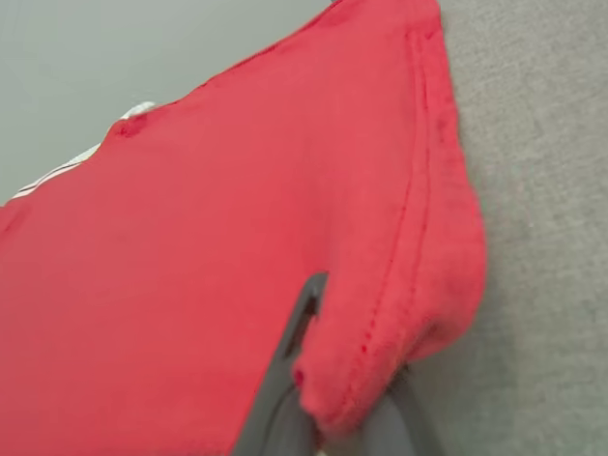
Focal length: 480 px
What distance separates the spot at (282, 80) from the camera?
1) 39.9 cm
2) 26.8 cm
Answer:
2)
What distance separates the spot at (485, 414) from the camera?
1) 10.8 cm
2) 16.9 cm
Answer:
1)
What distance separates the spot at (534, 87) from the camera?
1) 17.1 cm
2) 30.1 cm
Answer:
1)
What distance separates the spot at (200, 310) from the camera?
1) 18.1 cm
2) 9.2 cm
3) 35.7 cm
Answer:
1)
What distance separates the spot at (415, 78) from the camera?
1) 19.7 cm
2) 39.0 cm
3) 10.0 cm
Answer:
1)
